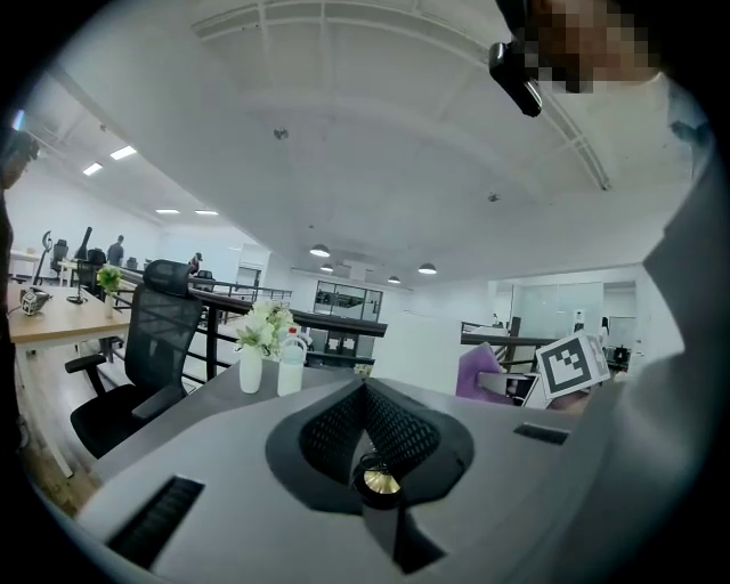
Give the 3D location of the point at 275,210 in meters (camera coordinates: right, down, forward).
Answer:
(-2.081, -1.907, 3.532)

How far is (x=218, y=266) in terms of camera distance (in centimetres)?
413.2

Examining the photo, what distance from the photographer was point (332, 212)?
13.355 ft

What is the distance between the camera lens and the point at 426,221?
3920 millimetres

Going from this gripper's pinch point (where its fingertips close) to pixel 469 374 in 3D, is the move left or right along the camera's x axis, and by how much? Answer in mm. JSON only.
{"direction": "right", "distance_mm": 176}

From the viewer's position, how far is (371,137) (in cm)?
207.2

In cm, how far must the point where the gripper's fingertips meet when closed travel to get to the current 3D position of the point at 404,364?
13.2

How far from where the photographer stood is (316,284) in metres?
7.280

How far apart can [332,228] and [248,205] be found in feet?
8.178

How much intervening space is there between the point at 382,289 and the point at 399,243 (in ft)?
10.121

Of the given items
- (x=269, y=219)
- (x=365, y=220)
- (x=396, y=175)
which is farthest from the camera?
(x=365, y=220)

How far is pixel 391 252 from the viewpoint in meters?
5.827

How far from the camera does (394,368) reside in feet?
0.744

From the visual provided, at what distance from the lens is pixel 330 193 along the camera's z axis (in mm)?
3393

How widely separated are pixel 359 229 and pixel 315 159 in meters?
2.381

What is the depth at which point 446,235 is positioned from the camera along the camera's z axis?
424.3 cm

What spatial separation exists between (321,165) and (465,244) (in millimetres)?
4087

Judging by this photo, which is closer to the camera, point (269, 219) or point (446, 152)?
point (446, 152)

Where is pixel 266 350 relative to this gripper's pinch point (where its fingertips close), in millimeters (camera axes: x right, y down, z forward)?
(-321, 134, 379)

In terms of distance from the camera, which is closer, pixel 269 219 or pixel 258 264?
pixel 269 219

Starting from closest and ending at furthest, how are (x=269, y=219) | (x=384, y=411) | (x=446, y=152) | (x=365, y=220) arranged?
(x=384, y=411), (x=446, y=152), (x=269, y=219), (x=365, y=220)

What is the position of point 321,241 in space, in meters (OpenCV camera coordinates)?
(-1.489, -1.735, 5.637)

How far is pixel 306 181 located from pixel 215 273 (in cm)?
375.3

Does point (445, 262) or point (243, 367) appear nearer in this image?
point (243, 367)

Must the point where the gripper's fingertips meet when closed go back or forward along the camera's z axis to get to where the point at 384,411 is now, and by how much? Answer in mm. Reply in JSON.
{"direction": "back", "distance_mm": 25}

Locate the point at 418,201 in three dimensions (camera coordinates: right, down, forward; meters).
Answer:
(1.126, -1.924, 3.311)

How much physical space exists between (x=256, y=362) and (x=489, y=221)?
4581 mm
